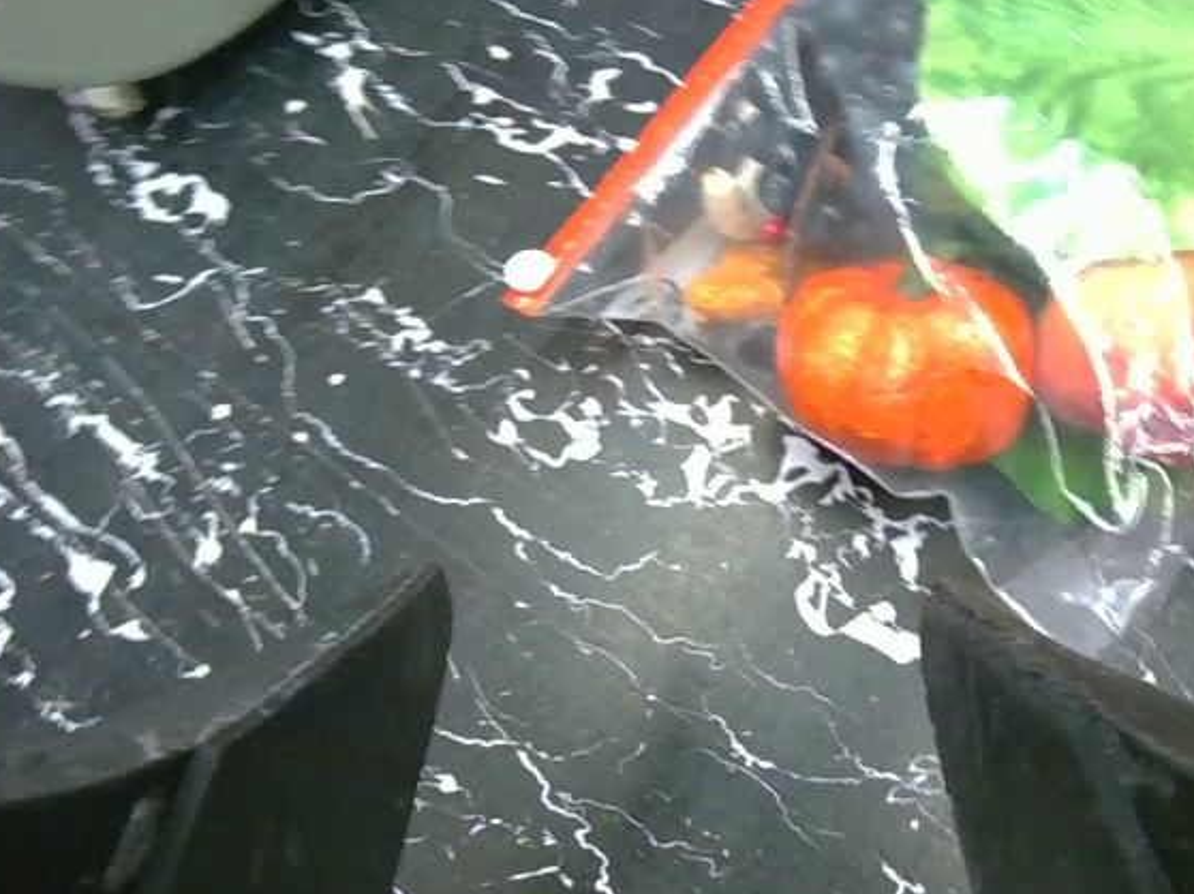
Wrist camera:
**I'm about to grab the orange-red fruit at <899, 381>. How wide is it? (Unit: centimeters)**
I'd say 4.9 cm.

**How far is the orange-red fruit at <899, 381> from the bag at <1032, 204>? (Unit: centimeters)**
They're about 5.9 cm apart.

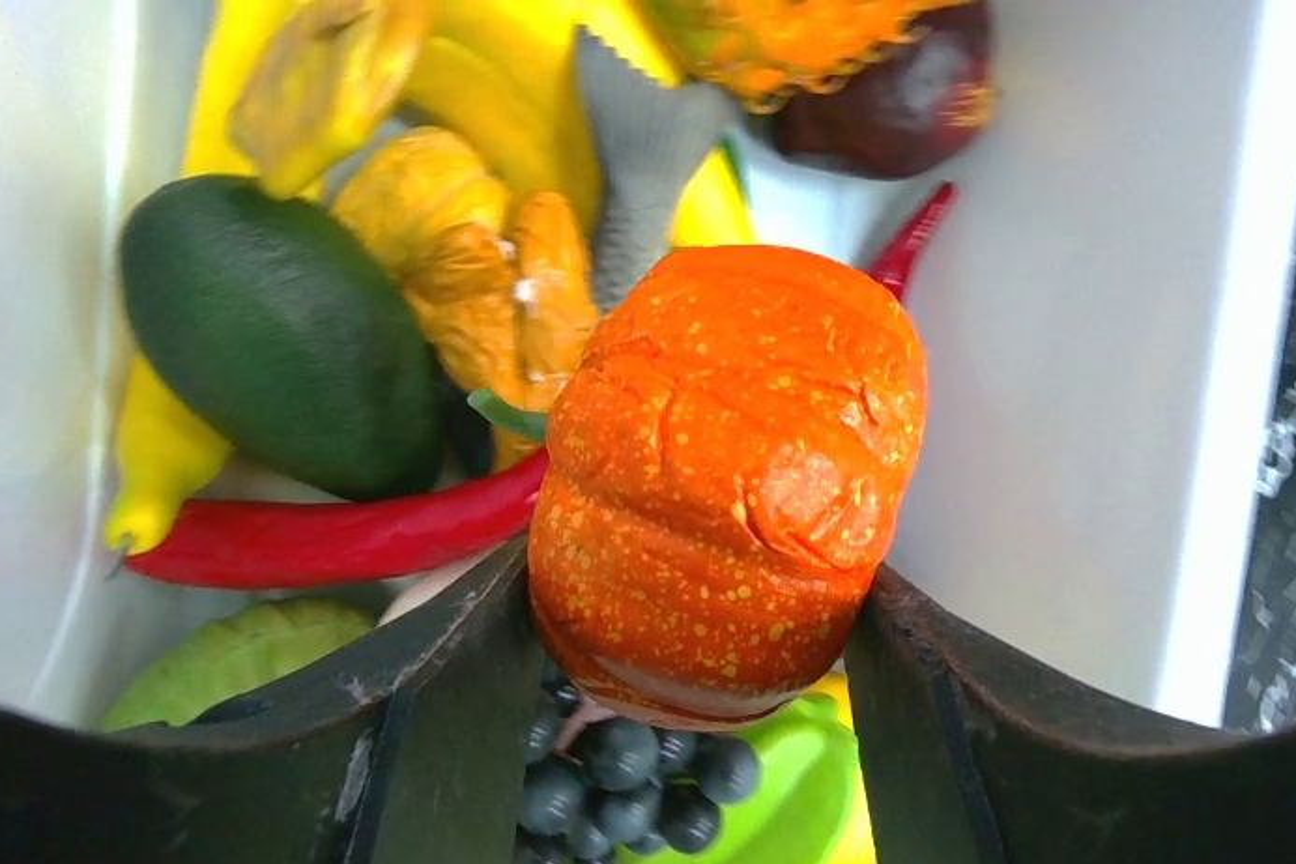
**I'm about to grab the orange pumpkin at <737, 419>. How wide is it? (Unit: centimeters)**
I'd say 5.1 cm.

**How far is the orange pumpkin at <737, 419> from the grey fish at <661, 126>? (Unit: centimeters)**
They're about 15.7 cm apart.

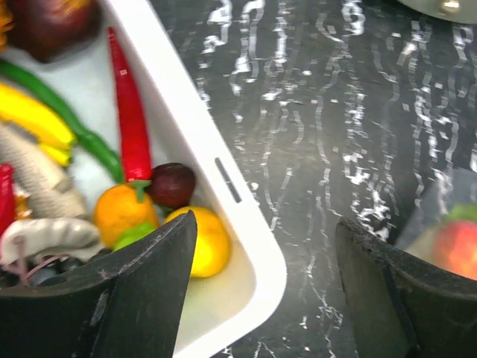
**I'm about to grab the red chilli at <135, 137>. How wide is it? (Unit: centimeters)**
I'd say 2.5 cm.

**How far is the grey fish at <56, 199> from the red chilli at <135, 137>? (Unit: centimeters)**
They're about 9.2 cm apart.

